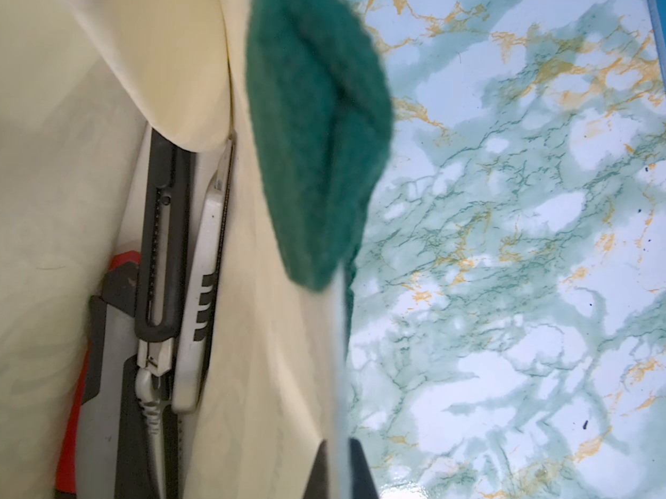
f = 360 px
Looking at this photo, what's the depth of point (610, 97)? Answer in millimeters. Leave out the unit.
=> 288
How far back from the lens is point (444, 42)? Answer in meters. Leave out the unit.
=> 0.275
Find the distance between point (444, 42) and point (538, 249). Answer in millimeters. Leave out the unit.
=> 162
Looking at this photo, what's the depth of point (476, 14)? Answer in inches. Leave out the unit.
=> 11.0
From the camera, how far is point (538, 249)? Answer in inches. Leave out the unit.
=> 10.7
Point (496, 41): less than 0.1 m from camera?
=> no
